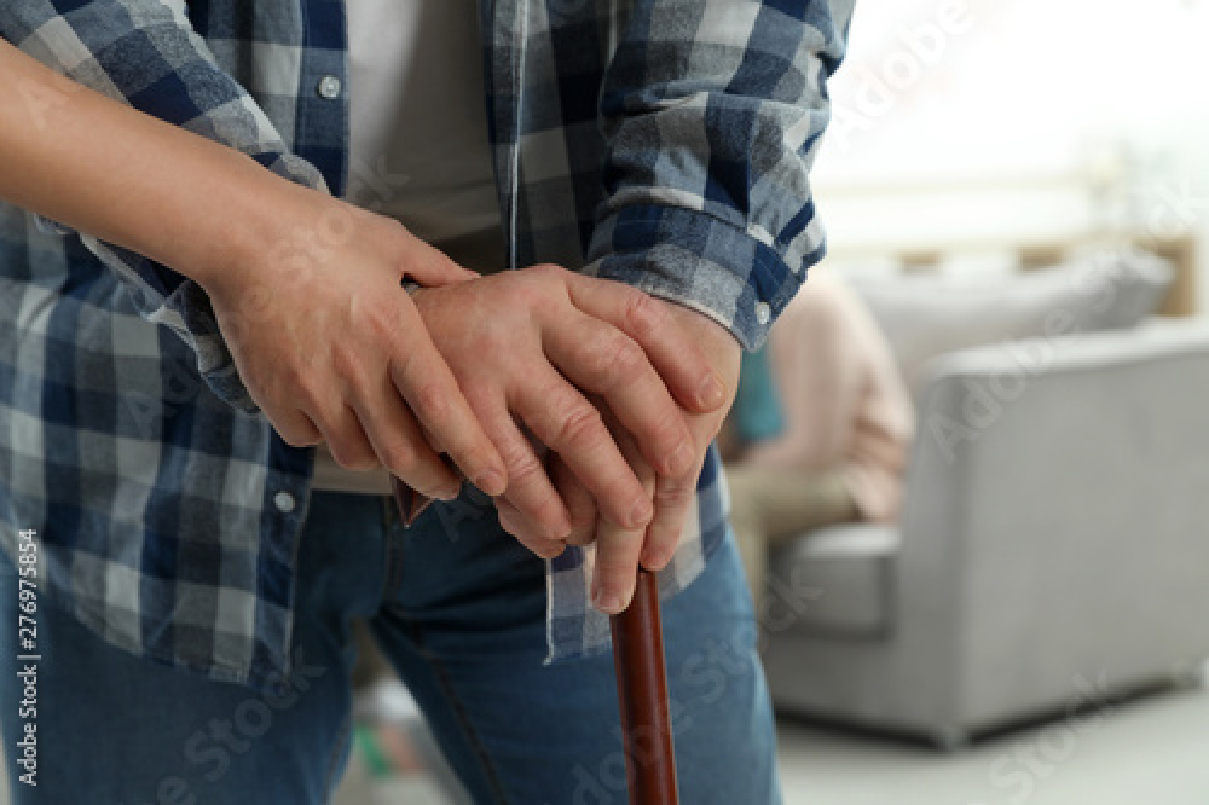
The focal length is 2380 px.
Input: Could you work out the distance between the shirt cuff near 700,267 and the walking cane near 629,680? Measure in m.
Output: Around 0.22 m.
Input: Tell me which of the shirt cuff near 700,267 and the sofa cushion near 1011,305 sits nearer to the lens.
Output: The shirt cuff.
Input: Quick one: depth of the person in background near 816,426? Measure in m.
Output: Around 3.91 m.
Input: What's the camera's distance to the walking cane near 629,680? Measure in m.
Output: Around 1.22 m.
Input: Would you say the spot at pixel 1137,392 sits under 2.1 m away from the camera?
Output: No.
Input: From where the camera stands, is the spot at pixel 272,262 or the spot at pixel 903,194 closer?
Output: The spot at pixel 272,262.
